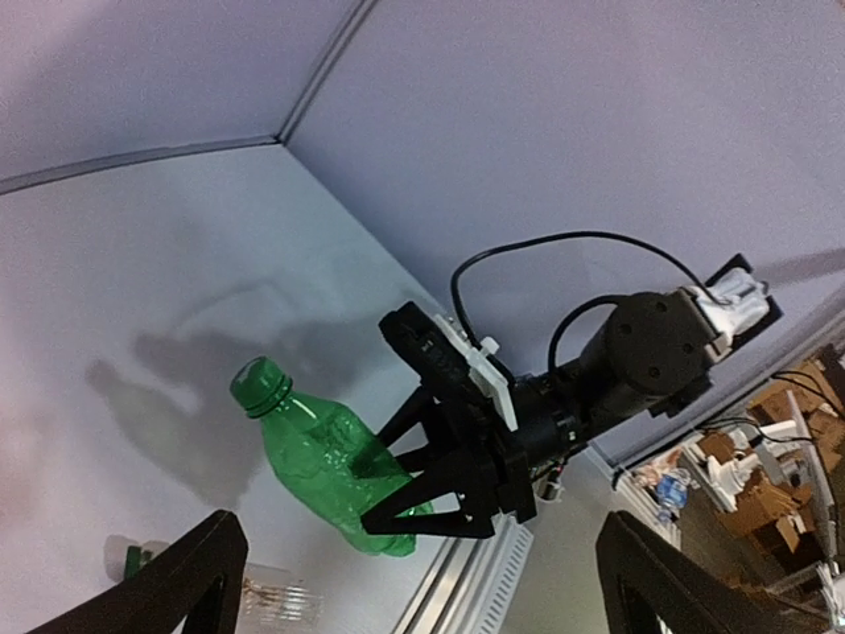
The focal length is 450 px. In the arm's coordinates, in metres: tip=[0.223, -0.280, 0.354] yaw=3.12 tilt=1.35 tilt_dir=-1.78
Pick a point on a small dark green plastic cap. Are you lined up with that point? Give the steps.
Small dark green plastic cap: at (259, 386)
Where the gripper would land, going straight down: (155, 614)
Offset right in the picture ≈ -0.017 m, after correcting for the viewing angle (in raw pixels, the point is right of the landing spot)
Offset up in the picture ≈ 0.105 m
Picture right, in the arm's axes = (cos(yaw), sin(yaw)) = (cos(3.12), sin(3.12)) = (-1.000, 0.022)
Picture up, in the arm's axes = (-sin(yaw), cos(yaw)) = (-0.022, -1.000)
Move = offset right × picture right + offset up × picture up = -0.017 × (-1.000, 0.022) + 0.105 × (-0.022, -1.000) = (0.015, -0.105) m
New position = tip + move = (0.223, -0.280) + (0.015, -0.105) = (0.238, -0.385) m
Distance to move = √(0.015² + (-0.105)²) = 0.106 m
Lined up (within 0.02 m)? 0.106 ≥ 0.02, so no
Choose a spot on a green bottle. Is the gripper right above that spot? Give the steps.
Green bottle: at (314, 436)
Where the gripper would land, going straight down: (155, 614)
Offset right in the picture ≈ 0.022 m
Offset up in the picture ≈ 0.093 m
Picture right, in the arm's axes = (cos(yaw), sin(yaw)) = (cos(3.12), sin(3.12)) = (-1.000, 0.022)
Picture up, in the arm's axes = (-sin(yaw), cos(yaw)) = (-0.022, -1.000)
Move = offset right × picture right + offset up × picture up = 0.022 × (-1.000, 0.022) + 0.093 × (-0.022, -1.000) = (-0.024, -0.093) m
New position = tip + move = (0.223, -0.280) + (-0.024, -0.093) = (0.199, -0.373) m
Distance to move = √((-0.024)² + (-0.093)²) = 0.096 m
Lined up (within 0.02 m)? 0.096 ≥ 0.02, so no
